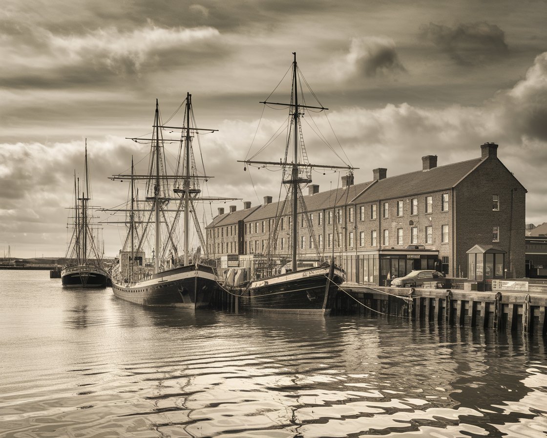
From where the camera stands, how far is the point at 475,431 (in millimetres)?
11242

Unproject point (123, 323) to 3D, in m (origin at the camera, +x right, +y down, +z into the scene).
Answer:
(-8.58, 5.98, 33.22)

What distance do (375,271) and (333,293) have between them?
501 inches

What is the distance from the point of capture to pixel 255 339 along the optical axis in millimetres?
24719

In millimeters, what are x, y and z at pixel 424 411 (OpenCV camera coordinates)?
(3250, 4156, 12547)

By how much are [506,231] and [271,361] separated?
38.8 meters

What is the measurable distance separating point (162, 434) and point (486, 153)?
4686cm

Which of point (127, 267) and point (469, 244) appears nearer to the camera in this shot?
point (469, 244)

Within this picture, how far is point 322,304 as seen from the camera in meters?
36.2

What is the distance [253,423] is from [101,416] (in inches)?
126

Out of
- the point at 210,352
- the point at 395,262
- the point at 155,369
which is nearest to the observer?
the point at 155,369

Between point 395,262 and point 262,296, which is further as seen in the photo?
point 395,262

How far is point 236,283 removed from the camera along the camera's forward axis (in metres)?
44.8

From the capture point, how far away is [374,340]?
24375mm

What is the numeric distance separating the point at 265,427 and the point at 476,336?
55.6 ft

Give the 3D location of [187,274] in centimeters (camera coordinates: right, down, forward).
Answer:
(-619, 400, 4197)

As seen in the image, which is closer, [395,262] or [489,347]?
[489,347]

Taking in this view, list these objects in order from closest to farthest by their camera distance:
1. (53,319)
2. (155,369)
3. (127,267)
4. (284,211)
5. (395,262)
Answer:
(155,369) → (53,319) → (395,262) → (127,267) → (284,211)

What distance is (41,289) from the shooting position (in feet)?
257

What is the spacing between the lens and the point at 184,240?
44781 millimetres

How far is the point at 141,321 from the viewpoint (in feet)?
112

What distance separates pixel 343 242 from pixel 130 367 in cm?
4832

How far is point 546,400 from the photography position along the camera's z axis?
45.5 feet
